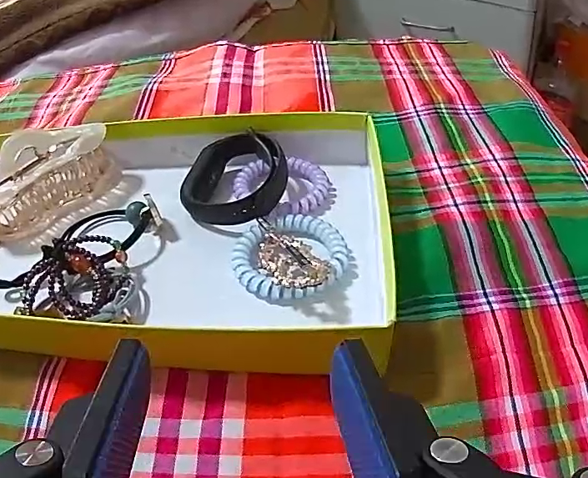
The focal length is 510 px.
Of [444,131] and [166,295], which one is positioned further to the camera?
[444,131]

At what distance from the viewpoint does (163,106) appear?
36.6cm

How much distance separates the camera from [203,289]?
0.240 metres

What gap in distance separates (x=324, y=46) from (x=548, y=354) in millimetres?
320

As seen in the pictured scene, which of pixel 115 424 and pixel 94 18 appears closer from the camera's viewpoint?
pixel 115 424

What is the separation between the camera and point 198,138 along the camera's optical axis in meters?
0.304

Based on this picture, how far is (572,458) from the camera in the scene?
0.556 feet

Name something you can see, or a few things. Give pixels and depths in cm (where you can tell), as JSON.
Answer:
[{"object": "shallow yellow-green box", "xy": [109, 334]}, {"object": "black band", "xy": [231, 184]}, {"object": "lilac coil tie", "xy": [298, 179]}, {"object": "pale blue coil tie", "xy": [285, 293]}, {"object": "plaid cloth", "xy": [530, 251], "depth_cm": 24.8}]

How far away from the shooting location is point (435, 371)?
205 millimetres

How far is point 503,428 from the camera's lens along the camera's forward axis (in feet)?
0.602

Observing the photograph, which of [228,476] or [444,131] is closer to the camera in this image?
[228,476]

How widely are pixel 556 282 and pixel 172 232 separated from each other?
0.202 m

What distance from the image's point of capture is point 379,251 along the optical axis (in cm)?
24.9

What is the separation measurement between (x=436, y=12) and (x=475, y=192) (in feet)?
2.303

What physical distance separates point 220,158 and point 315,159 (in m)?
0.057

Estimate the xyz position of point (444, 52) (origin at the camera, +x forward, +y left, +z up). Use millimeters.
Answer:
(420, -136, 163)

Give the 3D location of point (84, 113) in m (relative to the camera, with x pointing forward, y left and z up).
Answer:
(0.364, 0.160, 0.097)

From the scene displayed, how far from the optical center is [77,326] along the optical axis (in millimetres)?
190
